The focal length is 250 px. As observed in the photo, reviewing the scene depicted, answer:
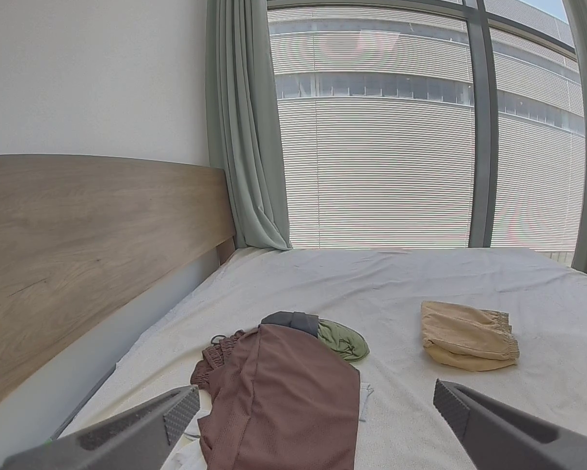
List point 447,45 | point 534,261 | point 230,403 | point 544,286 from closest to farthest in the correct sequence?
point 230,403
point 544,286
point 534,261
point 447,45

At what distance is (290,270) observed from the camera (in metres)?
1.091

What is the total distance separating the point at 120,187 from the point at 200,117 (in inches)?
30.85

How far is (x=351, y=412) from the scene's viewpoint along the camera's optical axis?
13.58 inches

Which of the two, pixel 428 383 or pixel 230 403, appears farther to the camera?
pixel 428 383

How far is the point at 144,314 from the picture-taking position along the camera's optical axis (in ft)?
2.252

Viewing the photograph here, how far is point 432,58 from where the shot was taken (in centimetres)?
134.6

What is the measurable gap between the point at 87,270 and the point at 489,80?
84.00 inches

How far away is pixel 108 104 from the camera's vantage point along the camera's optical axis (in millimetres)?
602

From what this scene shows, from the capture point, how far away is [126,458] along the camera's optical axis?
45 millimetres

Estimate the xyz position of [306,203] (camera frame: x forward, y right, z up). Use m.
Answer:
(1.512, 0.078, 0.188)

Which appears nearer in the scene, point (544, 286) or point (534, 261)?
point (544, 286)

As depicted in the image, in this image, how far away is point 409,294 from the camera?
0.802 metres

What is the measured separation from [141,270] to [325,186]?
110.7 cm

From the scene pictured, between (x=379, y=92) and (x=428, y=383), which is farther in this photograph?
(x=379, y=92)

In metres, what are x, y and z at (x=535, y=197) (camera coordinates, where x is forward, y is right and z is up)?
(1.305, 1.686, 0.314)

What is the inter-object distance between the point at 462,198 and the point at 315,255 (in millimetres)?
1084

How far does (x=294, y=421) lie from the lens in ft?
1.025

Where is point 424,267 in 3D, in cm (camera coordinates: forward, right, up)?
(107.3, 61.0, -14.3)

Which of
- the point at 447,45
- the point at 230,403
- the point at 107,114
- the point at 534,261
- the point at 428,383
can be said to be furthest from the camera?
the point at 447,45

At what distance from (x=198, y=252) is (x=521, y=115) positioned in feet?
7.085

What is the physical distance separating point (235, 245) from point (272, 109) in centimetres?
80.8

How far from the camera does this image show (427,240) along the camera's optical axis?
5.008 ft
